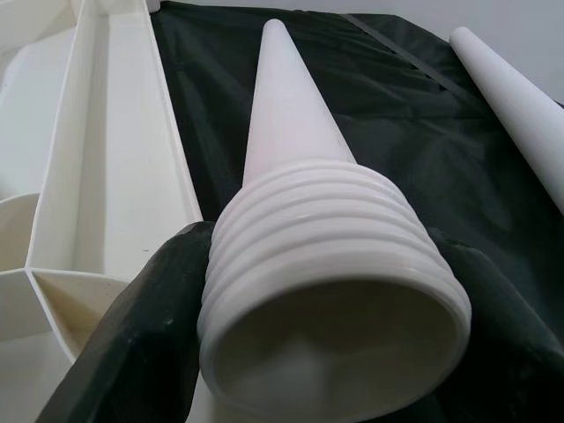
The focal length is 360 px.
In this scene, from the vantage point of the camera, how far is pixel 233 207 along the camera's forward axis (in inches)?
2.92

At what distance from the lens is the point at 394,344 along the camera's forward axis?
0.233 ft

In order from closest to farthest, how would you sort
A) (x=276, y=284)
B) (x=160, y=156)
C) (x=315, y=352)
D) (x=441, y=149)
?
(x=276, y=284)
(x=315, y=352)
(x=160, y=156)
(x=441, y=149)

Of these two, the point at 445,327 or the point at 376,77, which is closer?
the point at 445,327

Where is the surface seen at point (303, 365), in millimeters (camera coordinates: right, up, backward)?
(5, -36, -77)

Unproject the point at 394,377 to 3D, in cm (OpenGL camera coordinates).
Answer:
(2.2, -3.4, -6.8)

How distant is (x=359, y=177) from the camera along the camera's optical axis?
7.1 cm

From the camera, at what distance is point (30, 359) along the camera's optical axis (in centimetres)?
10.3

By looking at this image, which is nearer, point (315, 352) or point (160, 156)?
point (315, 352)

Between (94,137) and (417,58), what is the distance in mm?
374

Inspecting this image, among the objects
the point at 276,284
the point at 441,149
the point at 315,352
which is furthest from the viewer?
the point at 441,149

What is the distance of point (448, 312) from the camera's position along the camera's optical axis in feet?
0.188

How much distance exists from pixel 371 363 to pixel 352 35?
481 mm

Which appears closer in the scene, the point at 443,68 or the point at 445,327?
the point at 445,327

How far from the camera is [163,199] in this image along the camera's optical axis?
15.1 centimetres

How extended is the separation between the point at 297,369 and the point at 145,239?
85mm

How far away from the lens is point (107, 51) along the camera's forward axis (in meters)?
0.282

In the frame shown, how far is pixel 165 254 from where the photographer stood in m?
0.068

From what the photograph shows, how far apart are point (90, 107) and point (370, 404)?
0.214m

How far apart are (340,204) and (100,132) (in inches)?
6.60

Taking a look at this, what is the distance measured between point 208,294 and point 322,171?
3.2 centimetres

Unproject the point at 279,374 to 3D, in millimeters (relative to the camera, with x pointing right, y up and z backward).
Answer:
(0, -37, -74)

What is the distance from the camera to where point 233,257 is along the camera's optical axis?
62 millimetres
